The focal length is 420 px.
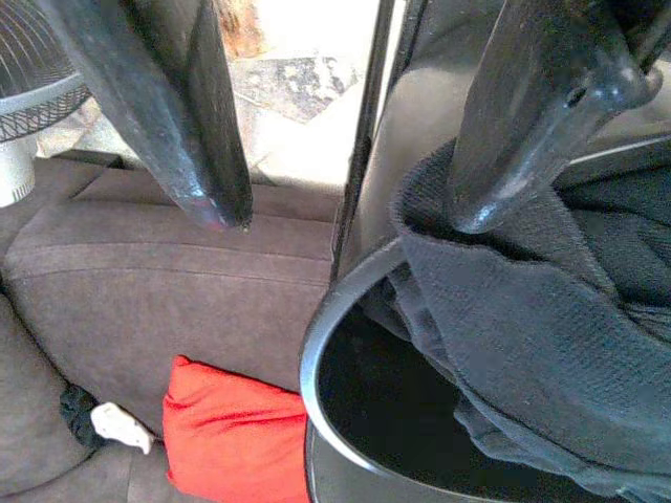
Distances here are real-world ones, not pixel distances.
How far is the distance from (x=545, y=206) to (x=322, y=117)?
789 millimetres

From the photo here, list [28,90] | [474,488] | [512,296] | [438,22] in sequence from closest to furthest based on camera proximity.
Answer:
[512,296] → [474,488] → [438,22] → [28,90]

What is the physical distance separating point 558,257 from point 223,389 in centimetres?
62.8

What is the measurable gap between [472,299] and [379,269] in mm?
40

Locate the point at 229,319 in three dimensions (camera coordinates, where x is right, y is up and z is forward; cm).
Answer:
(-16.0, -9.1, 62.6)

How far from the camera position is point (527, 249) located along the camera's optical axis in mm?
100

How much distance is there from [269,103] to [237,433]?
1.977ft

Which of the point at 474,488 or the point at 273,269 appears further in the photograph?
the point at 273,269

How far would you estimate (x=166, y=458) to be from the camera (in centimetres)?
87.8

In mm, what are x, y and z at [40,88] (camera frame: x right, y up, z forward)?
(-289, 164, 409)

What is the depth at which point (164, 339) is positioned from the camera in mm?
659

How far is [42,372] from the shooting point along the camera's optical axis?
71.1 cm

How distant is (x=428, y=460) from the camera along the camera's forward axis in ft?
0.91

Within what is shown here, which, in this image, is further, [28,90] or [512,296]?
[28,90]

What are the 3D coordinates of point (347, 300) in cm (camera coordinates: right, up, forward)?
(0.4, -1.6, 16.3)

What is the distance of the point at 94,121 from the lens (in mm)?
799

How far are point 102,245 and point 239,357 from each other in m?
0.27

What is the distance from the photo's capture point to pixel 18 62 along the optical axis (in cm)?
42.0

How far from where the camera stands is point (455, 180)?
0.10 metres

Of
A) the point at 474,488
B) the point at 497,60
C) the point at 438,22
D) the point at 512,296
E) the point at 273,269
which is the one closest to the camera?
the point at 497,60

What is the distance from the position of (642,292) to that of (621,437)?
0.06m

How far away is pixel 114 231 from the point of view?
65.2 centimetres

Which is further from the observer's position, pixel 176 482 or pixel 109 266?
pixel 176 482
